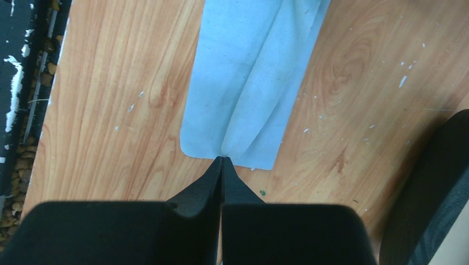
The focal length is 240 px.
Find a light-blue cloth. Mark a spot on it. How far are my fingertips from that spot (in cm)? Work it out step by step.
Where the fingertips would meet: at (222, 162), depth ≈ 14.9 cm
Light-blue cloth: at (258, 36), depth ≈ 14.4 cm
Forward = object depth - fingertip depth = 14.4 - 14.9 = -0.5 cm
Right of the fingertips ≈ 2.1 cm
Down from the fingertips ≈ -7.7 cm
Total distance = √(forward² + right² + down²) = √((-0.5)² + 2.1² + (-7.7)²) = 8.0 cm
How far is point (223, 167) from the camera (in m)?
0.124
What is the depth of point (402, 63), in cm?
16.7
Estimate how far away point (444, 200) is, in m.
0.155
